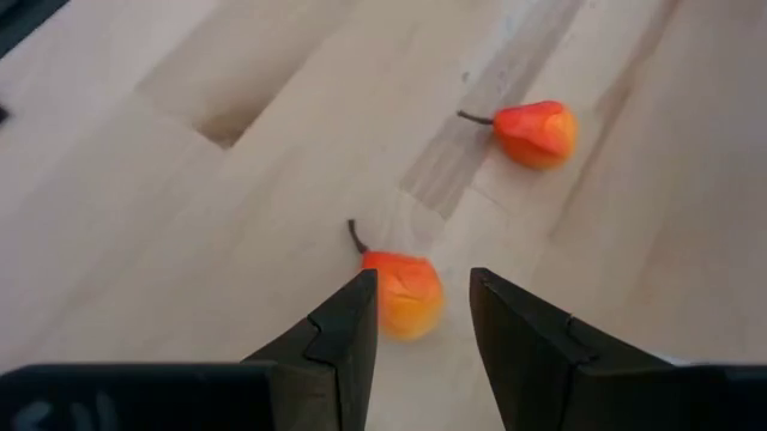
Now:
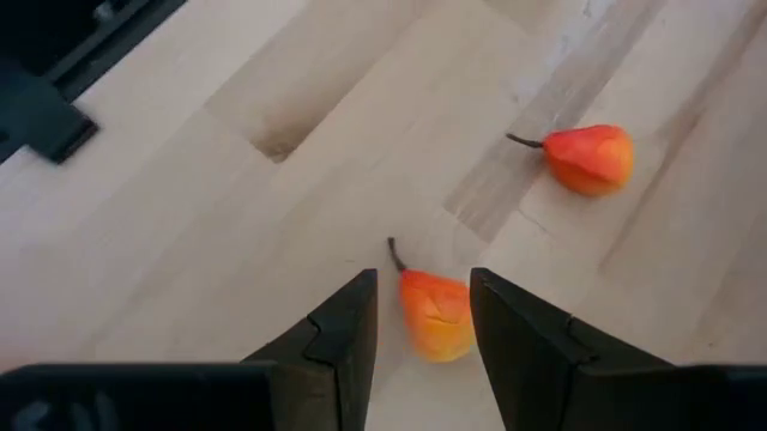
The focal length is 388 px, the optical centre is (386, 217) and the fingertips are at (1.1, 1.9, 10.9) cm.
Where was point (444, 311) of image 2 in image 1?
[410, 289]
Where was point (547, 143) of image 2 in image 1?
[496, 119]
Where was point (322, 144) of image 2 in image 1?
[272, 127]
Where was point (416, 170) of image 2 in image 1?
[370, 150]
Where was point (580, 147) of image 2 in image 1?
[528, 123]
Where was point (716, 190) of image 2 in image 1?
[647, 159]
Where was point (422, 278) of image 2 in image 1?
[385, 258]
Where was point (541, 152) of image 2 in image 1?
[491, 128]
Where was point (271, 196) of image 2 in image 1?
[221, 184]
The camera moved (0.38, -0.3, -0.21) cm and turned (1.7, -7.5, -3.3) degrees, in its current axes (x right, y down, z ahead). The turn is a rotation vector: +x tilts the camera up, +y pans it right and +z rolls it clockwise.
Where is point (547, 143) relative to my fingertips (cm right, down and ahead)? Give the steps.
Match in image 1: (496, 119)
Lens distortion: small
With the camera's turn undone = (496, 119) rotated by (-1.7, 7.5, 3.3) degrees = (558, 135)
Disparity in x = 558 - 547 = 11 px
Pixels from centre = 558 - 386 = 172 px
Depth = (focal length * move right - pixels from centre * move ahead) / disparity = (388 * 0.38 - 172 * (-0.21)) / 11 = (147.44 - (-36.12)) / 11 = 183.56 / 11 = 16.7 cm
Right of the camera = (x - centre x) * depth / focal length = (547 - 386) * 16.7 / 388 = 6.9 cm
Down from the camera = (y - centre y) * depth / focal length = (143 - 217) * 16.7 / 388 = -3.2 cm
Offset = (right, down, depth) - fingertips = (6.9, -3.2, 16.7) - (1.1, 1.9, 10.9) = (5.8, -5.1, 5.8) cm
Would closing now pinch that exact spot? no
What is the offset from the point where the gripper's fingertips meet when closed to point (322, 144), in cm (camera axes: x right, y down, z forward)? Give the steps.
Match in image 1: (272, 127)
Lens distortion: small
With the camera's turn undone = (272, 127) rotated by (-1.7, 7.5, 3.3) degrees = (331, 137)
Disparity in x = 331 - 322 = 9 px, too small to triangulate
Depth ≈ 17.3 cm
Right of the camera = (x - centre x) * depth / focal length = (322 - 386) * 17.3 / 388 = -2.9 cm
Down from the camera = (y - centre y) * depth / focal length = (144 - 217) * 17.3 / 388 = -3.3 cm
Offset = (right, down, depth) - fingertips = (-2.9, -3.3, 17.3) - (1.1, 1.9, 10.9) = (-4.0, -5.2, 6.4) cm
Would closing now pinch that exact spot? no
